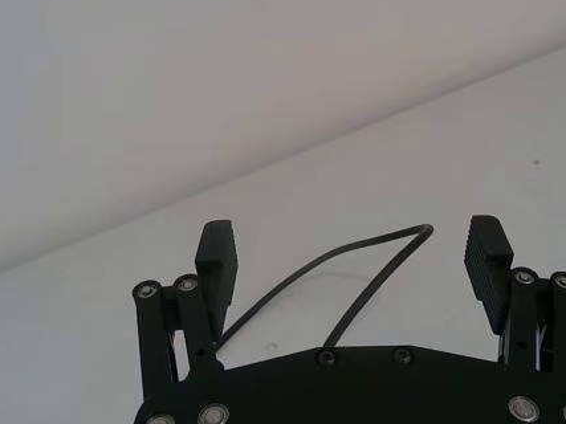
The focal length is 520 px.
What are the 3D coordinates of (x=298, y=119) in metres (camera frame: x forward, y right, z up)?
(0.583, 0.019, 0.103)

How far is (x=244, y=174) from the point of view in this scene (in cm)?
58.2

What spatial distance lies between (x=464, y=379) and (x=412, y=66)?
1.782 ft

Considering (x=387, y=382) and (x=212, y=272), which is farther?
(x=212, y=272)

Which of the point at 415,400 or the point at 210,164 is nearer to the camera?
the point at 415,400

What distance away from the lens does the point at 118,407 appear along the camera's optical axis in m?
0.40

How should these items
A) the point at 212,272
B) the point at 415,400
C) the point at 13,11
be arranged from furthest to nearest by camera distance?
the point at 13,11
the point at 212,272
the point at 415,400

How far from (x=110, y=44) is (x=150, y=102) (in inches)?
2.53

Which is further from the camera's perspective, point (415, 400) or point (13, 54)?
point (13, 54)

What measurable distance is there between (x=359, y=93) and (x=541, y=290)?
0.48m

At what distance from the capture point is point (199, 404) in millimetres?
120

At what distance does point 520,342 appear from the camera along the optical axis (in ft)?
0.46

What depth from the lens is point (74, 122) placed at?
0.50 m

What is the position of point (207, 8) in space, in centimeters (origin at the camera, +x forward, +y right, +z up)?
(48.2, -6.8, 18.6)

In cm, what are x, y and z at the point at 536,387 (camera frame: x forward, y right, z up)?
(11.4, 5.8, -4.0)

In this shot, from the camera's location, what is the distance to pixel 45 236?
52.4 centimetres

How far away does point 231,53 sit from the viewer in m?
0.52

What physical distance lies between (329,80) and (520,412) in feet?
1.65

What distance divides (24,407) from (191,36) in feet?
1.12

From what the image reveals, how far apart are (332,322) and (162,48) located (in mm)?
296

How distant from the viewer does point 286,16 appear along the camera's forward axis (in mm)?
513

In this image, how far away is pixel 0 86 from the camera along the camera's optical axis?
1.528ft

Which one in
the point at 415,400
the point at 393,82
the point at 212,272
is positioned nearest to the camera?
the point at 415,400
